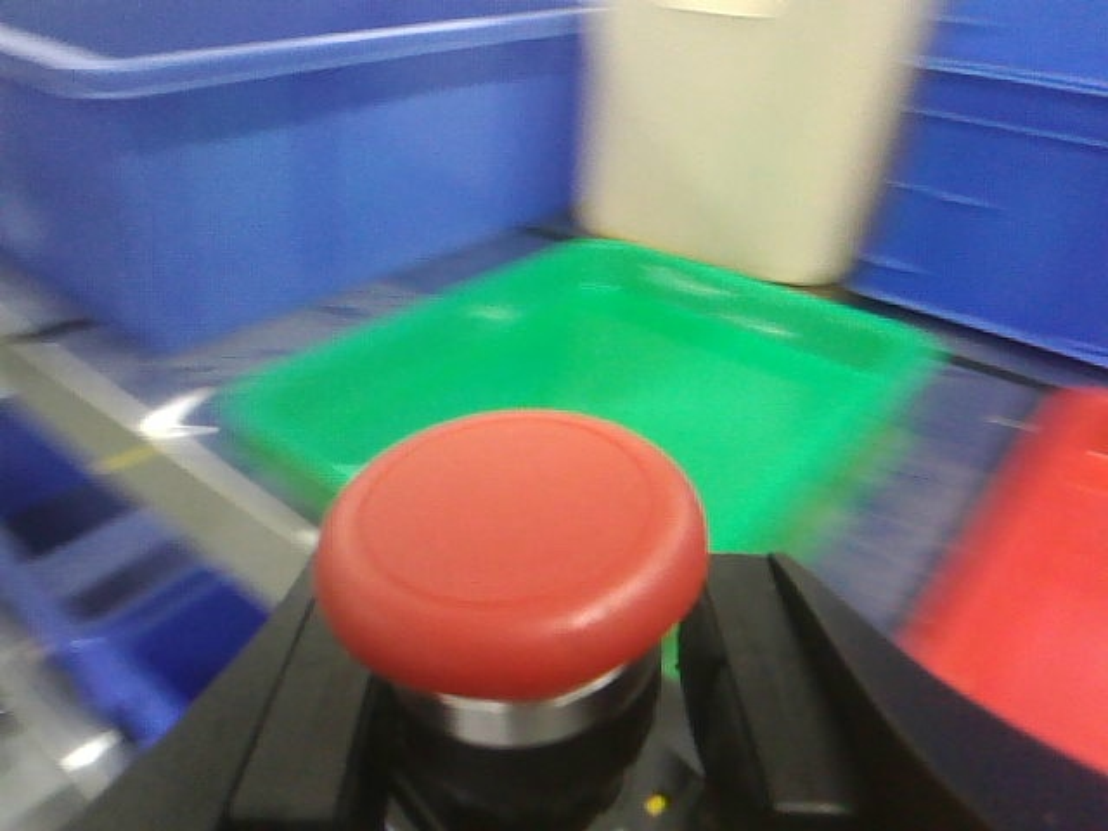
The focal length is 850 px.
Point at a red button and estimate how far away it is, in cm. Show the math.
Pixel: (513, 553)
Edges: (317, 555), (705, 555)
Apparent size = 705 - 317 = 388 px
True size ≈ 3.9 cm
Distance = focal length × true size / apparent size = 850 × 3.9 / 388 = 8.5 cm
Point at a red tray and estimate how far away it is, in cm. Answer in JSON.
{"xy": [1010, 624], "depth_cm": 34.7}
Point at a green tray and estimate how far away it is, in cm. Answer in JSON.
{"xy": [767, 388], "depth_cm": 50.8}
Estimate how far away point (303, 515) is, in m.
0.367
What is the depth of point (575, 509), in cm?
8.9
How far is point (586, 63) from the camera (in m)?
0.695
